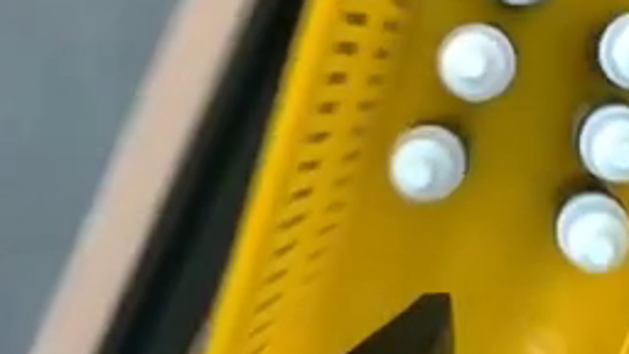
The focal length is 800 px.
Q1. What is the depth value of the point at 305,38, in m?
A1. 0.170 meters

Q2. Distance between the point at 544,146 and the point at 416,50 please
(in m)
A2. 0.043 meters

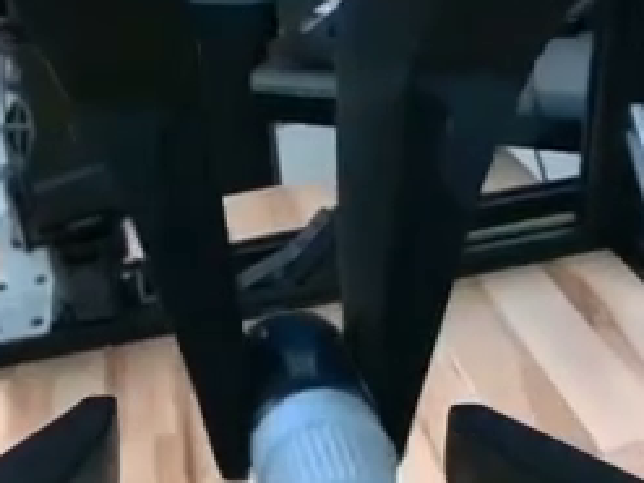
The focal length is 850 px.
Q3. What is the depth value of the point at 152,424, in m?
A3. 0.497 meters

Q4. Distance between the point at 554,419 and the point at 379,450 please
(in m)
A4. 0.409 meters

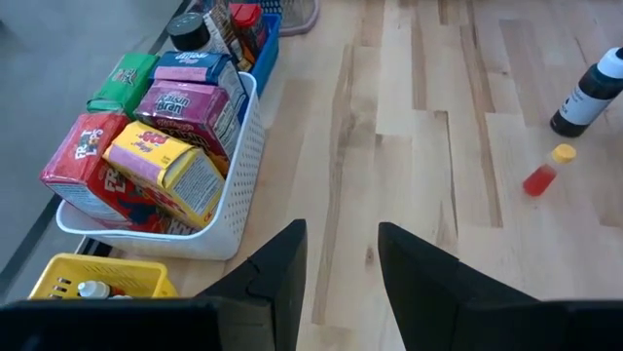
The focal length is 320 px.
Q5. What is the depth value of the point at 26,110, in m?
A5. 1.811 meters

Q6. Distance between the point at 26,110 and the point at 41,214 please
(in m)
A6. 0.799 meters

